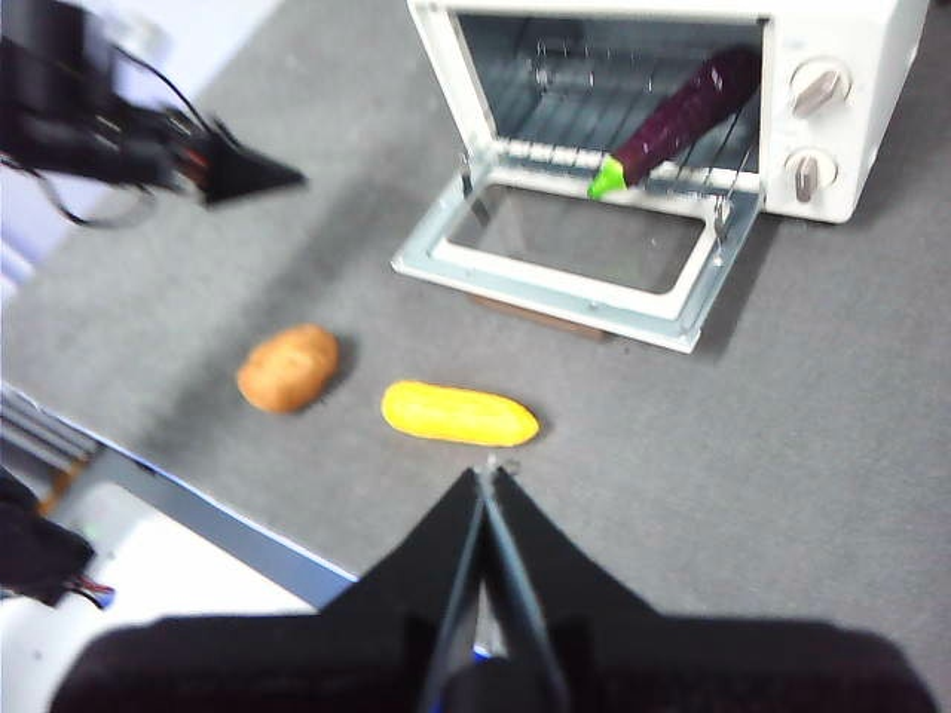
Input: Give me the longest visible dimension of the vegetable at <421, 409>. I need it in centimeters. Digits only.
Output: 13
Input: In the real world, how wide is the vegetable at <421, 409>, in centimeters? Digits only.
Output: 4
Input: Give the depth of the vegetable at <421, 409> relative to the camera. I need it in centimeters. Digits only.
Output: 54
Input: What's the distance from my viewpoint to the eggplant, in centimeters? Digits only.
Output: 51
